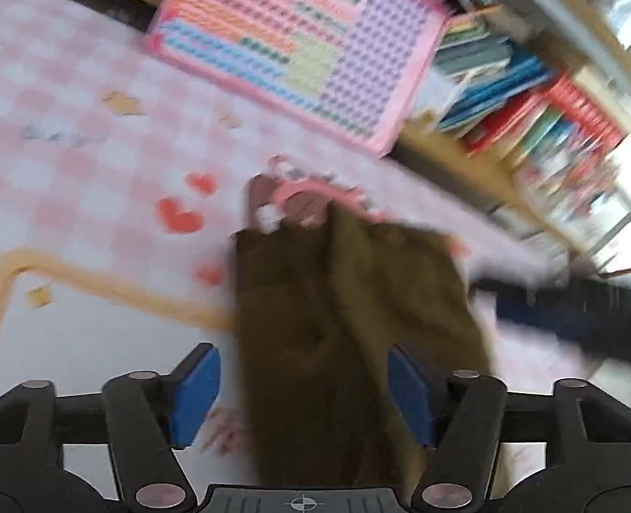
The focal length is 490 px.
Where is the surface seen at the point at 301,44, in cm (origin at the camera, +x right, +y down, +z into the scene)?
(-1.4, -22.8, 49.3)

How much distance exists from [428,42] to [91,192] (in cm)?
44.1

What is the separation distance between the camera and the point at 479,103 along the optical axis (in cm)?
65.7

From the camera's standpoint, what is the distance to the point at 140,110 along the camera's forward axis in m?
0.377

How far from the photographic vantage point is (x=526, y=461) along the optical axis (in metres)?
0.364

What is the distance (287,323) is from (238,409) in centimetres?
5.4

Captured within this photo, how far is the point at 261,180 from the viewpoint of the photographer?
1.345 ft

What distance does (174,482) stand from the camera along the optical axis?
0.211 ft

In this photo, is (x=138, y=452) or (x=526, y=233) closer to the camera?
(x=138, y=452)

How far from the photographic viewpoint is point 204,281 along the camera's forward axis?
301 millimetres

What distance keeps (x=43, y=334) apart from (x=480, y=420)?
0.687 ft

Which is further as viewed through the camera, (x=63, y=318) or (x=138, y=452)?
(x=63, y=318)

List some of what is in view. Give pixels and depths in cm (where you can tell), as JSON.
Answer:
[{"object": "pink keyboard-style toy", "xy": [297, 12], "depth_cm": 47.7}, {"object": "brown garment", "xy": [357, 307]}]

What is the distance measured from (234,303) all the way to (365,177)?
0.923 feet

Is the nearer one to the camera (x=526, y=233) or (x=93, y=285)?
(x=93, y=285)

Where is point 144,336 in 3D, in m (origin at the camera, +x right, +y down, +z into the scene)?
(-0.091, 0.043, 0.250)

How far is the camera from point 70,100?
0.331 metres

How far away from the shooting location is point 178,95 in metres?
0.421
